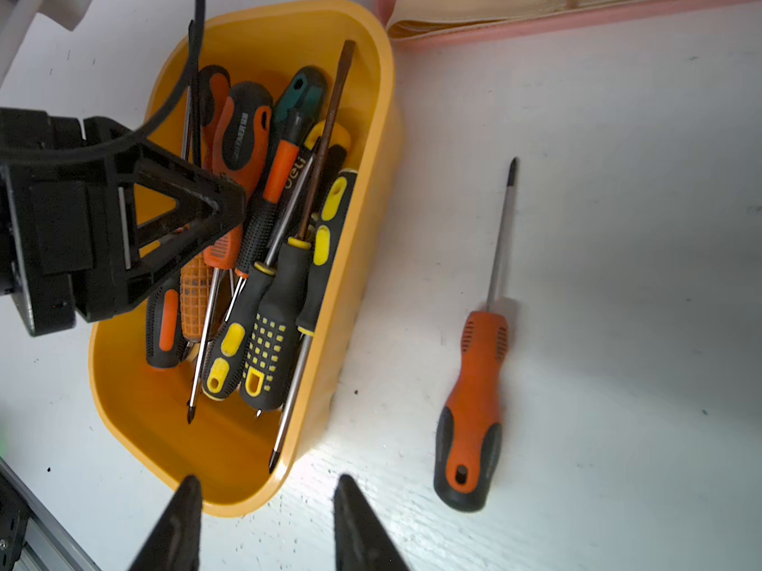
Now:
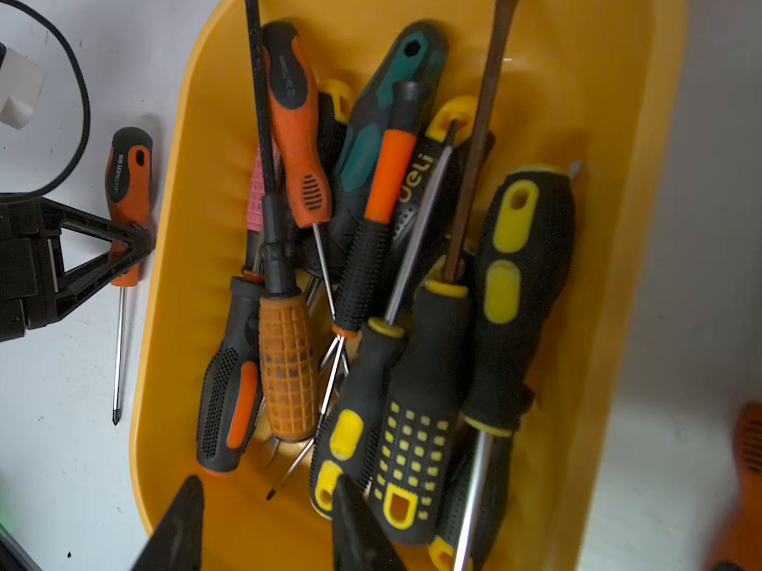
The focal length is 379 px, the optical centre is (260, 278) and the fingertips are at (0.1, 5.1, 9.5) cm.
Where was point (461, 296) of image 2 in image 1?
[306, 248]
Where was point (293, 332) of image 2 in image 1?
[198, 265]
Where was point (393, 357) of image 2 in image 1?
[266, 287]
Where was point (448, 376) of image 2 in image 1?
[291, 298]
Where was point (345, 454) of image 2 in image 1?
[230, 353]
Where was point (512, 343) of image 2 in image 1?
[324, 275]
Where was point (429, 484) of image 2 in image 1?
[272, 367]
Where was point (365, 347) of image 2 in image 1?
[251, 280]
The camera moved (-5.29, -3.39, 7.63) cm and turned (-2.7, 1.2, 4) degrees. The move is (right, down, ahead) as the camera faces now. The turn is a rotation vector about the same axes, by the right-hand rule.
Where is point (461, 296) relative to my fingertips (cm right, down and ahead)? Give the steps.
In image 1: (306, 248)
Lens distortion: small
With the camera's turn undone = (306, 248) rotated by (2.7, -1.2, -4) degrees = (295, 227)
Disparity in x = 295 − 461 = -166 px
Pixels from centre = 295 − 260 = 35 px
Depth = (focal length × move right − pixels from centre × move ahead) / disparity = (379 × (-5.29) − 35 × 7.63) / (-166) = (-2004.91 − 267.05) / (-166) = -2271.96 / (-166) = 13.7 cm
Right of the camera = (x − centre x) × depth / focal length = (461 − 260) × 13.7 / 379 = 7.3 cm
Down from the camera = (y − centre y) × depth / focal length = (296 − 278) × 13.7 / 379 = 0.7 cm
From the fingertips = (right, down, depth) − fingertips = (7.3, 0.7, 13.7) − (0.1, 5.1, 9.5) = (7.2, -4.4, 4.2) cm
Between the fingers? no
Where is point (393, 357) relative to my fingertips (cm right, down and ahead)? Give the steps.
In image 1: (266, 287)
Lens distortion: small
With the camera's turn undone = (266, 287) rotated by (2.7, -1.2, -4) degrees = (258, 269)
Disparity in x = 258 − 393 = -135 px
Pixels from centre = 258 − 260 = -2 px
Depth = (focal length × move right − pixels from centre × move ahead) / disparity = (379 × (-5.29) − (-2) × 7.63) / (-135) = (-2004.91 − (-15.26)) / (-135) = -1989.65 / (-135) = 14.7 cm
Right of the camera ≈ 5.1 cm
Down from the camera ≈ 2.9 cm
From the fingertips = (right, down, depth) − fingertips = (5.1, 2.9, 14.7) − (0.1, 5.1, 9.5) = (5.0, -2.2, 5.2) cm
Between the fingers? no
